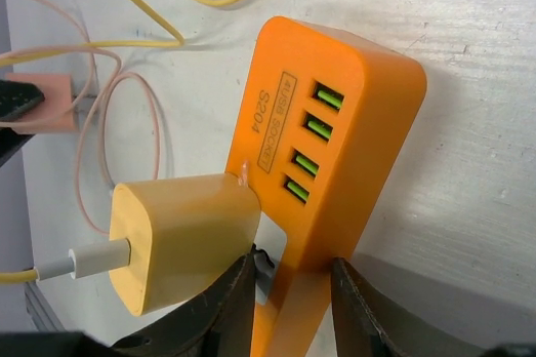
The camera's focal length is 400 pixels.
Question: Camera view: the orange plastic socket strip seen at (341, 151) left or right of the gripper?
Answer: Right

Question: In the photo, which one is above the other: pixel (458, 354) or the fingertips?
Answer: The fingertips

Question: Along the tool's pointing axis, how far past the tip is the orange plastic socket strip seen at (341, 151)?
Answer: 0.7 cm

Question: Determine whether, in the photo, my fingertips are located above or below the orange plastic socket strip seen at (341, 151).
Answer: Below

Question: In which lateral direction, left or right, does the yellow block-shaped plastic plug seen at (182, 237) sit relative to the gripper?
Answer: Left

